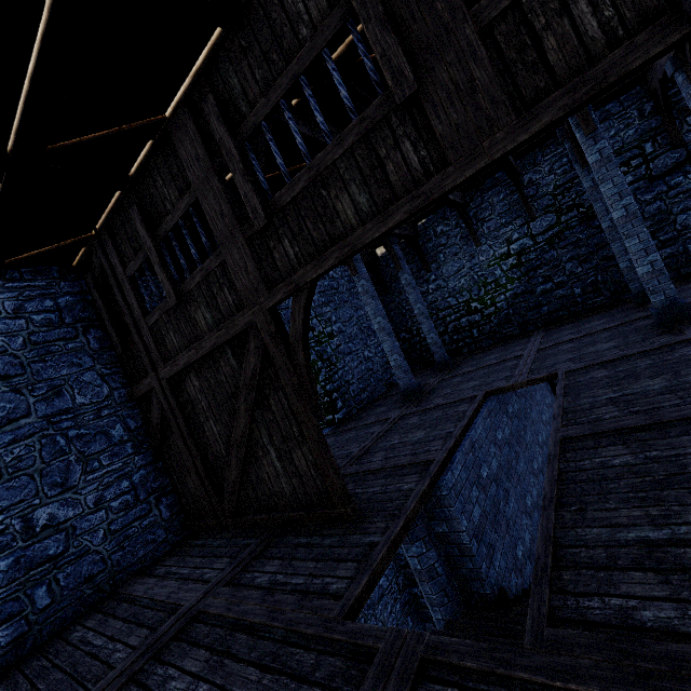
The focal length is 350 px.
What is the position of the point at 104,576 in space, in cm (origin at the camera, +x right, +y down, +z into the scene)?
(-405, 387, 580)

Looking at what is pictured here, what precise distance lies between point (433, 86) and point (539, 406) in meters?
10.6

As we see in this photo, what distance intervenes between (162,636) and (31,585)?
2969mm

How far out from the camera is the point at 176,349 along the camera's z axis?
5.76 meters

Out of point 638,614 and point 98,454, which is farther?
point 98,454

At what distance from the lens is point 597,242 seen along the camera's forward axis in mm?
11508

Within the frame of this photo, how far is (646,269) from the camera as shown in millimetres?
6875

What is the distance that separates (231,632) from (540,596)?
2.94 metres

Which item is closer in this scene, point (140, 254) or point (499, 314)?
point (140, 254)

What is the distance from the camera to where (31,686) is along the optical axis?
405 centimetres

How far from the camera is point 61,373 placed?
6305mm

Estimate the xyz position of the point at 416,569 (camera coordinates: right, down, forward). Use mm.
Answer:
(987, 3128, 4824)

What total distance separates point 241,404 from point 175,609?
2.63 meters

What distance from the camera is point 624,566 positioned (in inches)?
93.1

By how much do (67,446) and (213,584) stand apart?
3744 millimetres

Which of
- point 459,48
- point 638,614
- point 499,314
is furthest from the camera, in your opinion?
point 499,314

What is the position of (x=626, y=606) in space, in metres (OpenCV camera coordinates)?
(1.71, 1.59, 2.11)

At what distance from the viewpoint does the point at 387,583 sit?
10602mm

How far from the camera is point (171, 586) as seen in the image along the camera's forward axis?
4.93m

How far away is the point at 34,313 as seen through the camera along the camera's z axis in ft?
20.7

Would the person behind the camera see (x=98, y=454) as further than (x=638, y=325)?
No

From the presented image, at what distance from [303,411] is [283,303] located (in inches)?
296

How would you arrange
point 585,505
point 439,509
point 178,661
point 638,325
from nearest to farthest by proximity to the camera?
1. point 585,505
2. point 178,661
3. point 439,509
4. point 638,325
